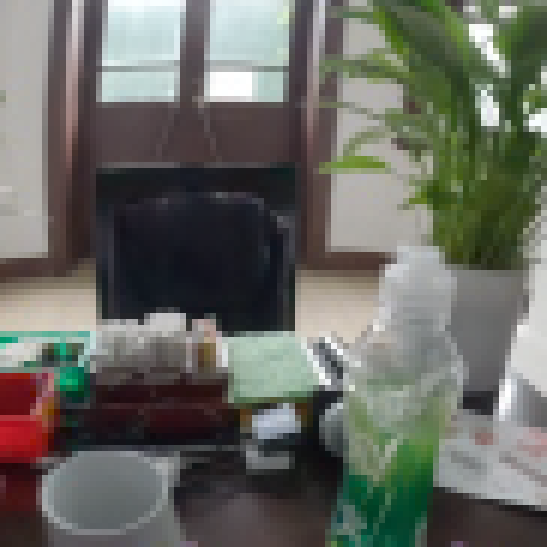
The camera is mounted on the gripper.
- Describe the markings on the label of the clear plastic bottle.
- Green with white markings
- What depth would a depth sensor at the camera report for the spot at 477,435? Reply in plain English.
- Depth: 49.0 centimetres.
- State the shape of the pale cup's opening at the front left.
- Round
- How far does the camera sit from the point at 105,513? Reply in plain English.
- 32.4 centimetres from the camera.
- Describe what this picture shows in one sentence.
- A blurry view of a cluttered dark desk with a green-labelled plastic bottle, a pale cup, a red container and a leafy potted plant, with a black chair or screen and a brown-framed double door behind.
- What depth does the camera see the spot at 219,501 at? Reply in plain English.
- Roughly 40.7 centimetres from the viewpoint.
